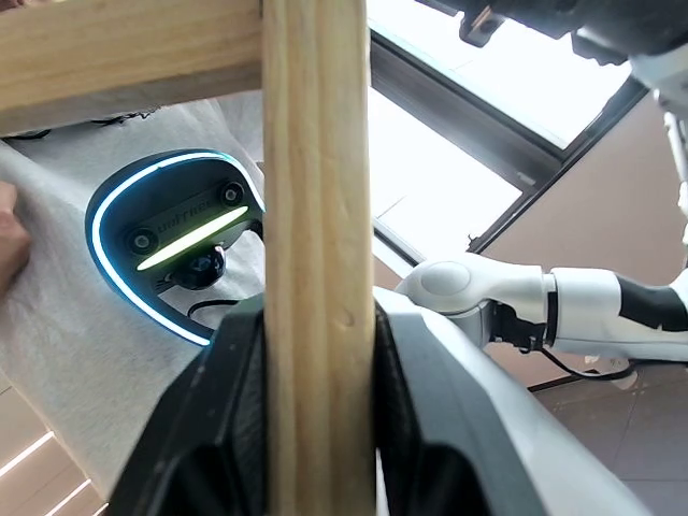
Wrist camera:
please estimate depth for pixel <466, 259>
294 mm.
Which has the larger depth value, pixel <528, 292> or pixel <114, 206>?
Pixel <528, 292>.
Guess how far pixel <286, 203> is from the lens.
76 mm.
